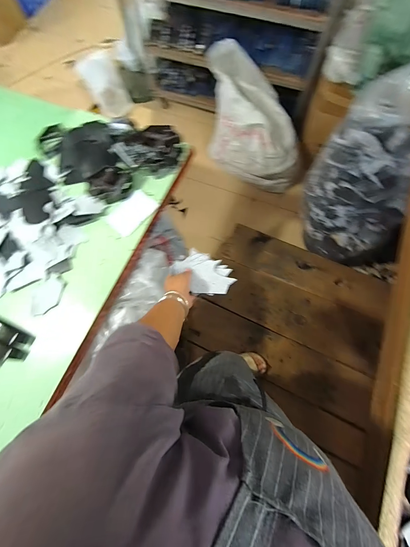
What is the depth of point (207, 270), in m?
0.634
